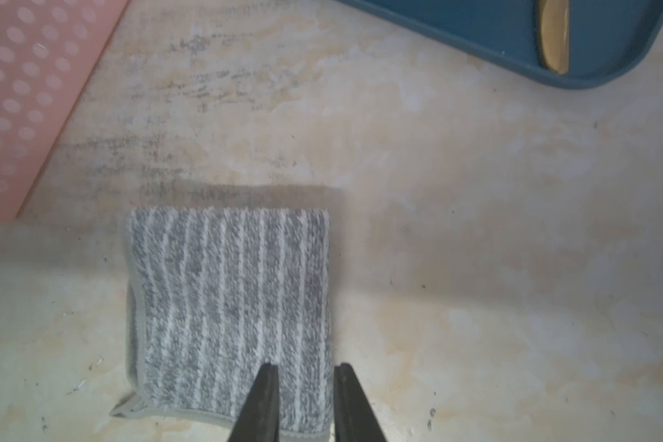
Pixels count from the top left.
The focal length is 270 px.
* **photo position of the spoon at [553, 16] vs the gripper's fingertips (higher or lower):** higher
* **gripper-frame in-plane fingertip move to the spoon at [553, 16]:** 0.147 meters to the right, then 0.111 meters up
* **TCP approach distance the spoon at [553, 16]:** 0.142 meters
